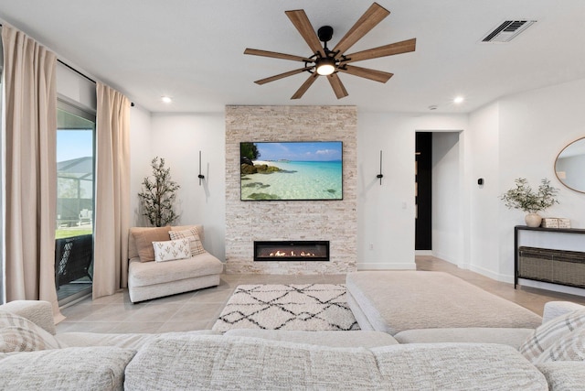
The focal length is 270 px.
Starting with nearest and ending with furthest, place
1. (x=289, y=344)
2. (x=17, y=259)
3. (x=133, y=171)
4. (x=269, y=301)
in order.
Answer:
(x=289, y=344), (x=17, y=259), (x=269, y=301), (x=133, y=171)

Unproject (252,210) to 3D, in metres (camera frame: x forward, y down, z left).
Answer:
(4.36, 0.24, 0.64)

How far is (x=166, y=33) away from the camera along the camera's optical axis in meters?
2.40

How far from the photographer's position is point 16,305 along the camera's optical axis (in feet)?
4.47

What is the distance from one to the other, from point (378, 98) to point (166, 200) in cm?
376

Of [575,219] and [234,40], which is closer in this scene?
[234,40]

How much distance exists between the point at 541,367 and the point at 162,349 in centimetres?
88

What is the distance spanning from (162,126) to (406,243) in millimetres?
4673

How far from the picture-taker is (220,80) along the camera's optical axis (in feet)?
11.0

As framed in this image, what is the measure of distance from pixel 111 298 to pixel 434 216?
5.76 m

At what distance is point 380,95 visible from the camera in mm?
3893

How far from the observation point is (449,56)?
2779 mm

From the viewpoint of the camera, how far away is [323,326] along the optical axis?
2453mm

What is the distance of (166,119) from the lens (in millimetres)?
4641

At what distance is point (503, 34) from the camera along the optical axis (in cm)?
238

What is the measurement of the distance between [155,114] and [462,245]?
583 centimetres

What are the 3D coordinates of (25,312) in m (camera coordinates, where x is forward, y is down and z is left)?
(1.32, 0.57, 1.31)

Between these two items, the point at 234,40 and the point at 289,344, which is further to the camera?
the point at 234,40

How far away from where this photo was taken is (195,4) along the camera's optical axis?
6.67ft

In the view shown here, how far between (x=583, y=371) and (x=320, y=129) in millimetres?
4047

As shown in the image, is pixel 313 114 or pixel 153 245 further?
pixel 313 114

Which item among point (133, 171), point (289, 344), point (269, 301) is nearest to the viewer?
point (289, 344)

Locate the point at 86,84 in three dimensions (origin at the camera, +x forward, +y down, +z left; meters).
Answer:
(3.26, -1.34, 2.49)
